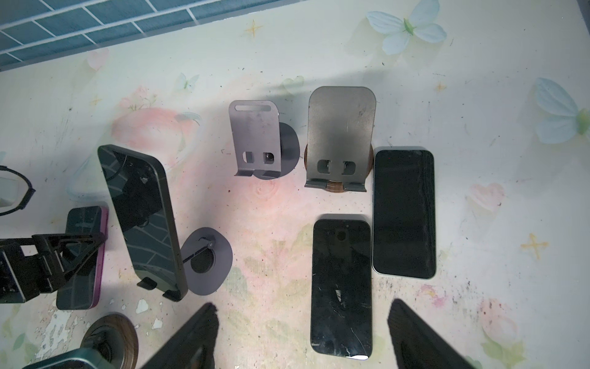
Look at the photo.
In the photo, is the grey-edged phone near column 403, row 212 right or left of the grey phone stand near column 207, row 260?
Right
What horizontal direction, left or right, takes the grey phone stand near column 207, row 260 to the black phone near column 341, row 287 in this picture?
Right
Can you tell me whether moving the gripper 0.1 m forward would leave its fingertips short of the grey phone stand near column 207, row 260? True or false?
True
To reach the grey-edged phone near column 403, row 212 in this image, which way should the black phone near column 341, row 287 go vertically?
Up
